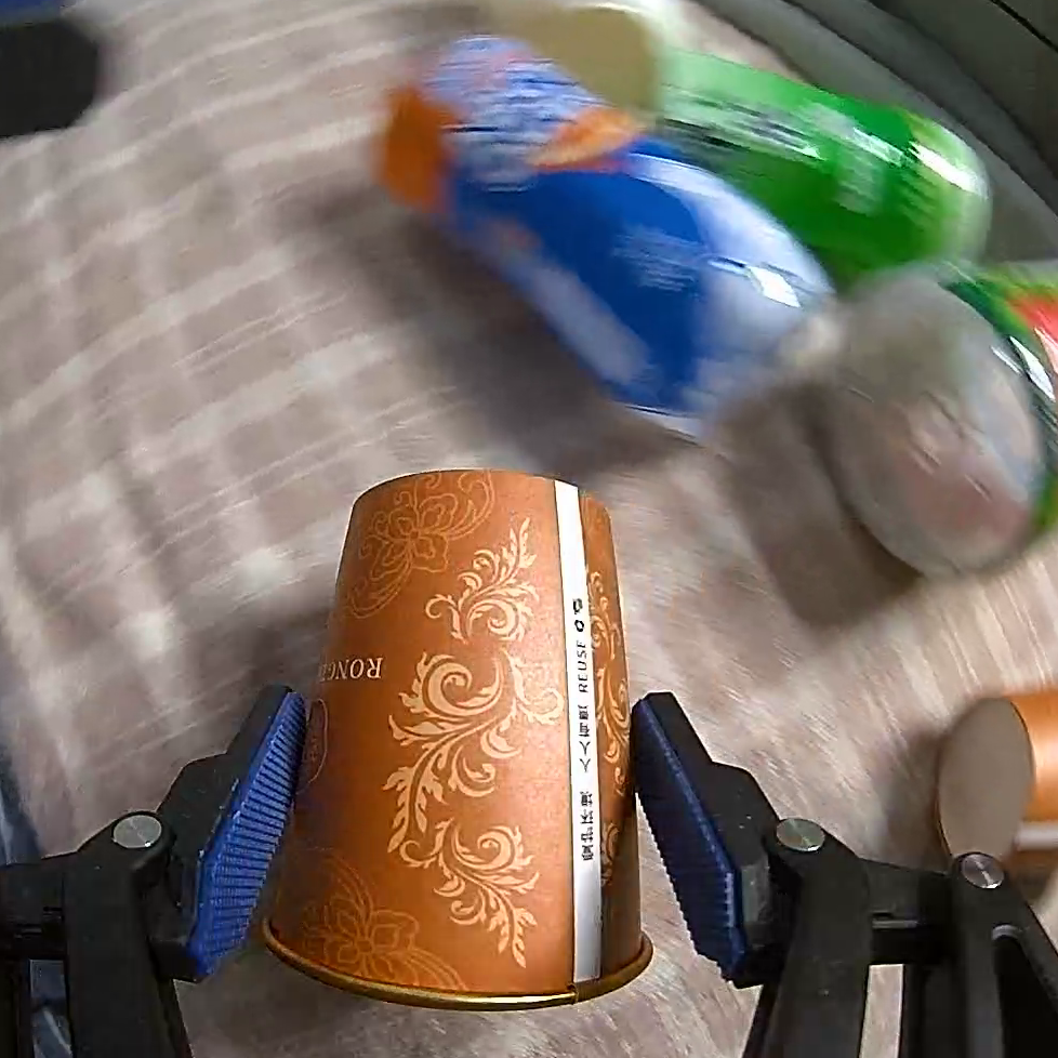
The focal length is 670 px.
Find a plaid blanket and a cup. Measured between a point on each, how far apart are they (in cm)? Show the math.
Plaid blanket: at (164, 330), depth ≈ 18.9 cm
Cup: at (459, 848), depth ≈ 8.4 cm
Gap across the image ≈ 14.2 cm
Depth gap = 18.9 - 8.4 = 10.5 cm
Distance = √(gap across the image² + depth gap²) = √(14.2² + 10.5²) = 17.7 cm
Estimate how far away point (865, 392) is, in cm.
15.2
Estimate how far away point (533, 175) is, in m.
0.144
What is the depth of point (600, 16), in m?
0.162
